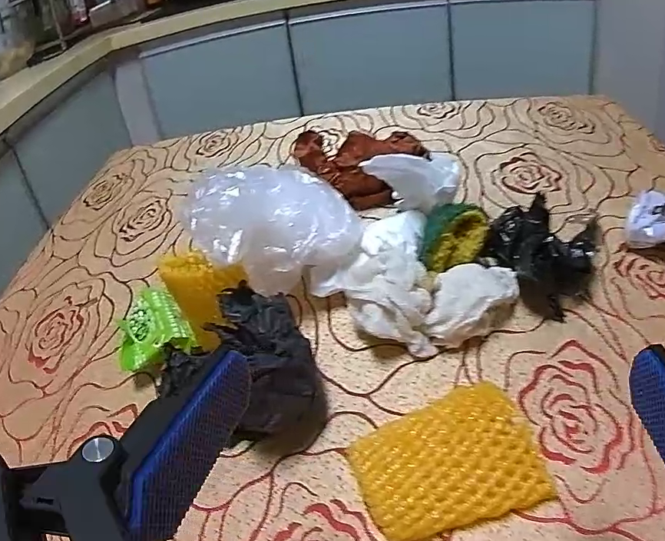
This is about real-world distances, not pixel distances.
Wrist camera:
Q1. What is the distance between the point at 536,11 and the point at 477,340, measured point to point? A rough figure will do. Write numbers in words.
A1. Ninety-eight centimetres.

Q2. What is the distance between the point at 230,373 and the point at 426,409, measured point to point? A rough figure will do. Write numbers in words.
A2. Twelve centimetres.

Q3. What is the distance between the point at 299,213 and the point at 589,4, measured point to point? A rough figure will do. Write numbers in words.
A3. One hundred five centimetres.

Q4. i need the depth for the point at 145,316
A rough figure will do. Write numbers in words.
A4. Twenty-nine centimetres.

